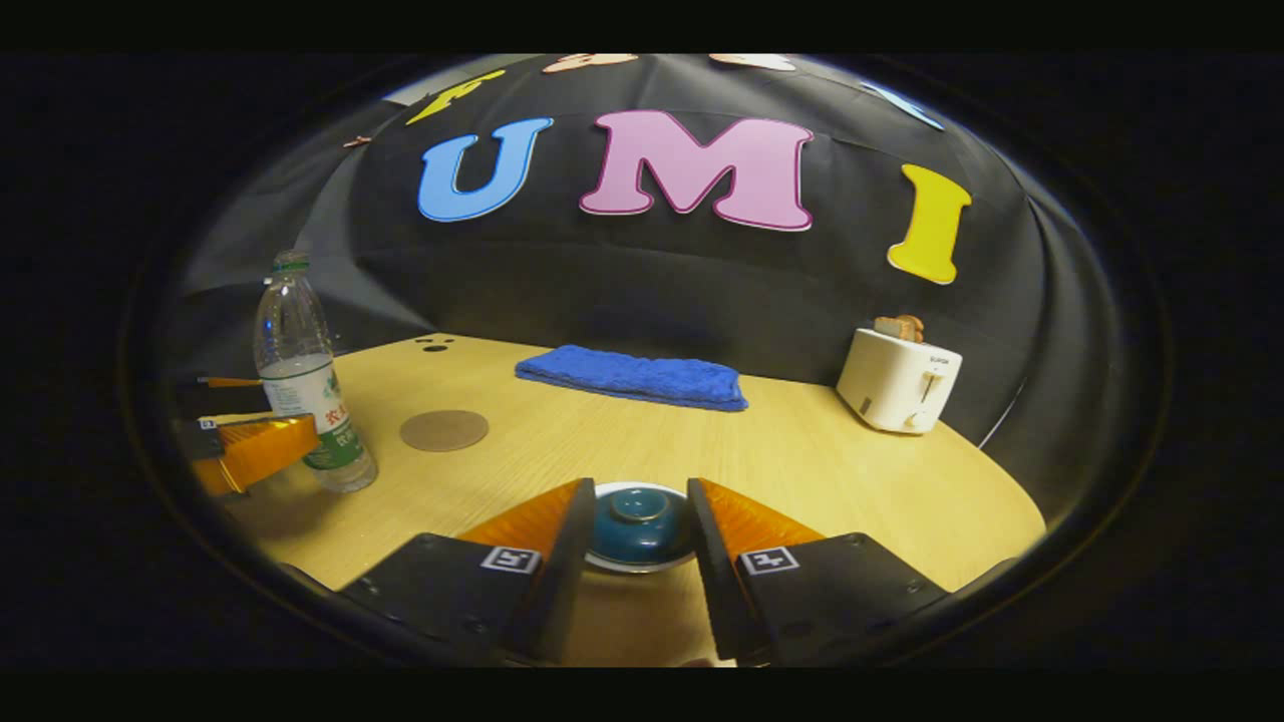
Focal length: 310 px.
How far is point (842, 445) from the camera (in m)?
0.33
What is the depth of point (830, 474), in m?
0.26
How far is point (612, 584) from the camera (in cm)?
13.6
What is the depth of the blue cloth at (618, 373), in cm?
47.4
